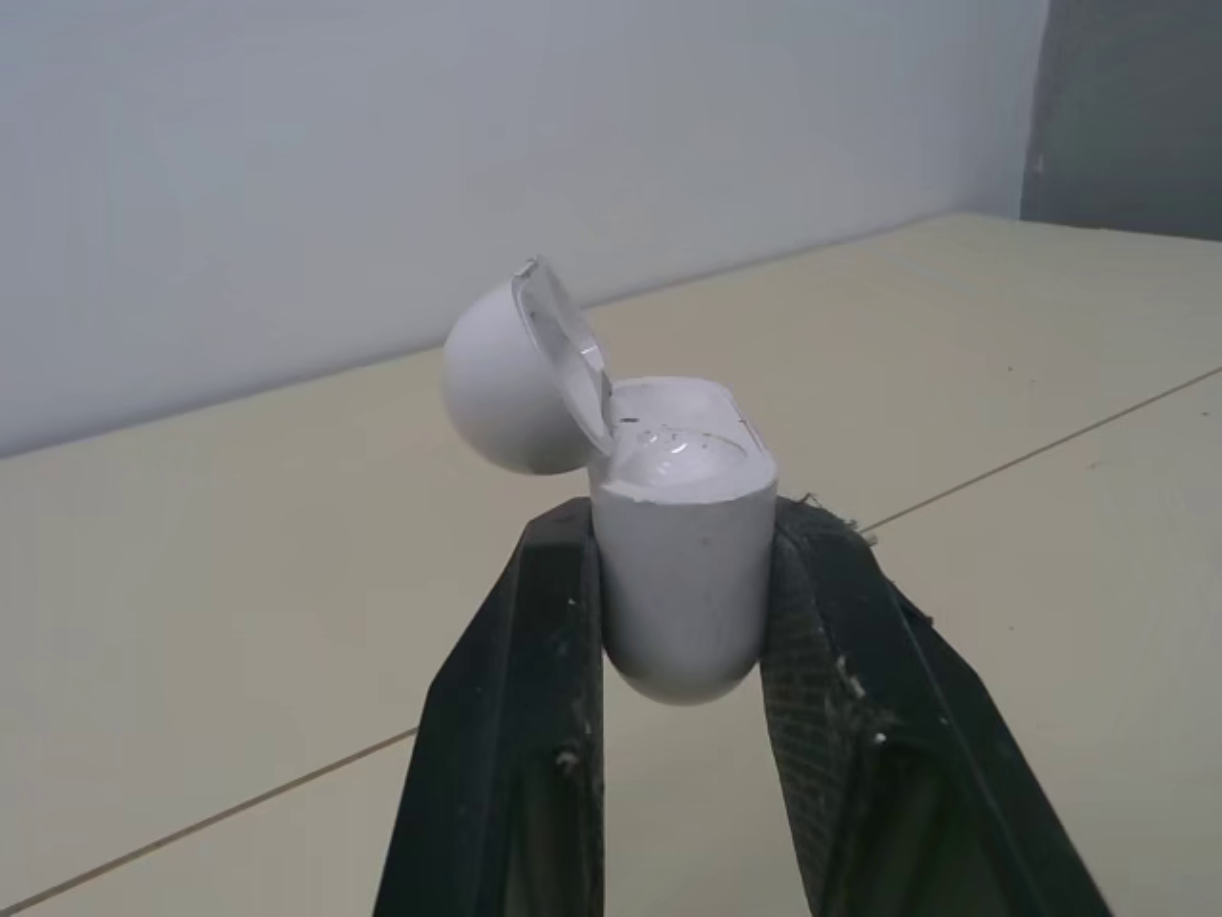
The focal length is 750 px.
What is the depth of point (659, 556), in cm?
7.6
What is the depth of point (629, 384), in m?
0.092
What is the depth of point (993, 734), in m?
0.061
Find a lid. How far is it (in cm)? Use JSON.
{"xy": [527, 386], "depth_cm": 7.2}
